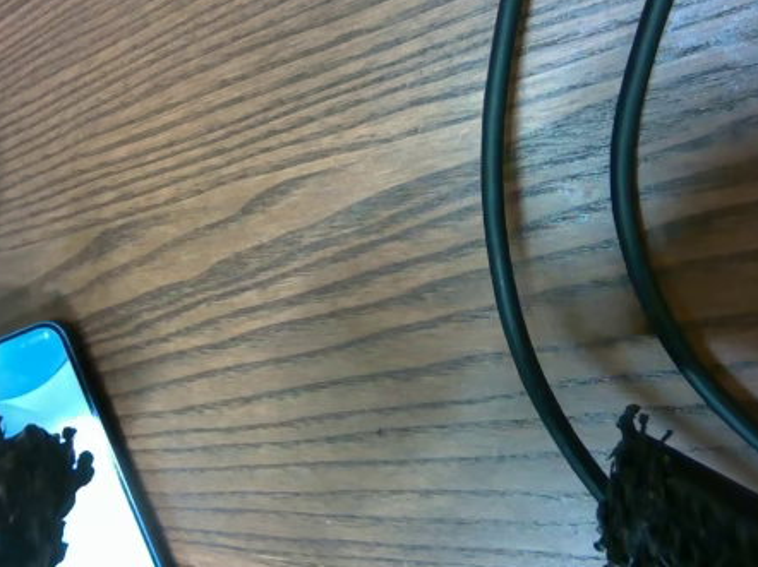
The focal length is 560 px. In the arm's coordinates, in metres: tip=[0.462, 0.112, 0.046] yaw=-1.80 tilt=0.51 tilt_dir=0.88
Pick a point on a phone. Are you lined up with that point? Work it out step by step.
Phone: at (26, 377)
Going straight down, the gripper lands at: (443, 353)
Error right in the image ≈ -0.159 m
Error up in the image ≈ -0.036 m
Image right, in the arm's axes = (cos(yaw), sin(yaw)) = (cos(-1.80), sin(-1.80)) = (-0.227, -0.974)
Image up, in the arm's axes = (-sin(yaw), cos(yaw)) = (0.974, -0.227)
Move = error right · image right + error up · image up = -0.159 · (-0.227, -0.974) + (-0.036) · (0.974, -0.227) = (0.001, 0.163) m
Target = tip + move = (0.462, 0.112) + (0.001, 0.163) = (0.463, 0.275) m
Length of the move = √(0.001² + 0.163²) = 0.163 m
Lined up (within 0.02 m)? 0.163 ≥ 0.02, so no
